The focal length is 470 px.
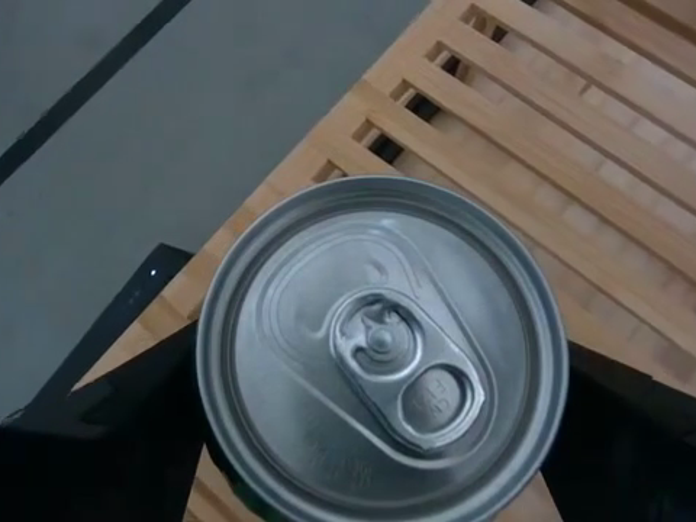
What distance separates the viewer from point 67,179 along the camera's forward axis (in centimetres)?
127.0

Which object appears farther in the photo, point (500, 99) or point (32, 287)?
point (32, 287)

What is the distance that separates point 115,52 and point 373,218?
5.221 ft

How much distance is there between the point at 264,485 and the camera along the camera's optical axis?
2.52 inches

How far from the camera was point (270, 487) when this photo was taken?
0.064 meters

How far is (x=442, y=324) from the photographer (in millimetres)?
72

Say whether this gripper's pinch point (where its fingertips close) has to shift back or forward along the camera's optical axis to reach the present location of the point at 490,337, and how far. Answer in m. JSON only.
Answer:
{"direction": "back", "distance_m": 0.037}

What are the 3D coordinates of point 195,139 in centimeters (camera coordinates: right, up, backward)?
(-42.5, 33.5, -128.7)

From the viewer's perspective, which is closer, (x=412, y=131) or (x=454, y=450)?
(x=454, y=450)

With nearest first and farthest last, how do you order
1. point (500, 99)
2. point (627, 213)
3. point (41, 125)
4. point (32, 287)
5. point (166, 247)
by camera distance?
point (627, 213), point (500, 99), point (166, 247), point (32, 287), point (41, 125)

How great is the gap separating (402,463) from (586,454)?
0.036 m

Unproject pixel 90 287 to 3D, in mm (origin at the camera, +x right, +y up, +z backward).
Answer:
(-672, -70, -1192)

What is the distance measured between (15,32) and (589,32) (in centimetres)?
174.0

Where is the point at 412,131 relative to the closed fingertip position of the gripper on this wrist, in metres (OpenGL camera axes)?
(0.023, 0.079, -0.104)

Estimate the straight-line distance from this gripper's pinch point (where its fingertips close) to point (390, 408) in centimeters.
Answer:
4.3

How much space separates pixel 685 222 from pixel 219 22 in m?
1.470

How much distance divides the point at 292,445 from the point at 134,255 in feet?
4.169

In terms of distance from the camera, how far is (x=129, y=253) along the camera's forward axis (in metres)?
1.212

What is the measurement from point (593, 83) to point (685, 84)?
4.2 centimetres

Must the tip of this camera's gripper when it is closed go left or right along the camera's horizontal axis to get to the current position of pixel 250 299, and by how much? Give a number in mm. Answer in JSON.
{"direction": "left", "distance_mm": 21}

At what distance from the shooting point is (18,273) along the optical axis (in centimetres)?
120.8

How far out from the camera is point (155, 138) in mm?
1292

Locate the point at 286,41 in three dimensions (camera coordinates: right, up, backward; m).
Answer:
(-0.181, 0.639, -1.362)

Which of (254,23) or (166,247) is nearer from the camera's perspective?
(166,247)

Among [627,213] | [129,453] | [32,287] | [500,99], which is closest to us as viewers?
[129,453]

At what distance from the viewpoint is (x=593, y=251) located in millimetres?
197

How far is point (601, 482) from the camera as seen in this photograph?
3.01 inches
